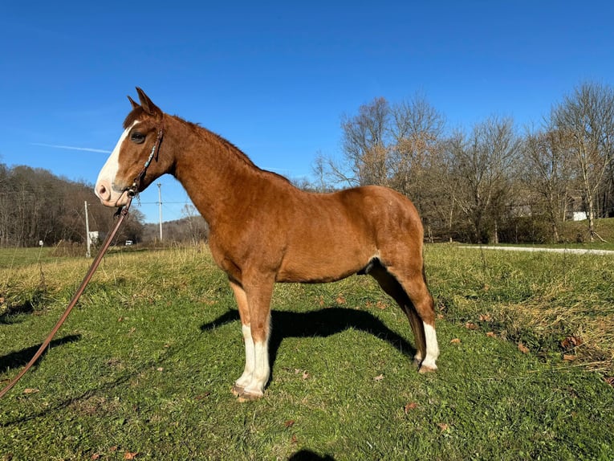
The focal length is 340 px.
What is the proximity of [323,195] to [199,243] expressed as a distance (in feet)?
30.5

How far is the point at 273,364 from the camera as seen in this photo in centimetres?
411

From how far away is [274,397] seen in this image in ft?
10.9

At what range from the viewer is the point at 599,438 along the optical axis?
2.53m

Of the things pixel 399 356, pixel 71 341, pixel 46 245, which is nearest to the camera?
pixel 399 356

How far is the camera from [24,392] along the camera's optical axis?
3.48 meters

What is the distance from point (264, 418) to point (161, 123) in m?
2.75

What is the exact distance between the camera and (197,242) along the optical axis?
12498 millimetres

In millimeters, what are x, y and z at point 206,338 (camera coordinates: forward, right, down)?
(5045, -1497, 1612)

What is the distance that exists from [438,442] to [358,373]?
1298 millimetres

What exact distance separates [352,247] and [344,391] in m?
1.45

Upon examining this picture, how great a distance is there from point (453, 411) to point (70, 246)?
23.8m

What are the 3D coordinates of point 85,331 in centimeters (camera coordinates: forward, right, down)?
(551, -361, 164)

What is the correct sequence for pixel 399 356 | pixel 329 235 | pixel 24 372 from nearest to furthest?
pixel 24 372 < pixel 329 235 < pixel 399 356

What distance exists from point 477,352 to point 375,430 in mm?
2130

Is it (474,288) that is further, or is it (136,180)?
(474,288)

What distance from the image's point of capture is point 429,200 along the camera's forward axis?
81.0 feet

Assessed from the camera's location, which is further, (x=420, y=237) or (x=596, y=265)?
(x=596, y=265)

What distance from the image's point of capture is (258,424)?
2893 mm

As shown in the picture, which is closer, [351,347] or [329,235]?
[329,235]

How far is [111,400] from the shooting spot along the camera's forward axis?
10.9 feet

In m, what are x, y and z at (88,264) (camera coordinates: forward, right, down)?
(10.06, -6.49, 1.02)

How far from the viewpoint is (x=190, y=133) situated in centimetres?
311
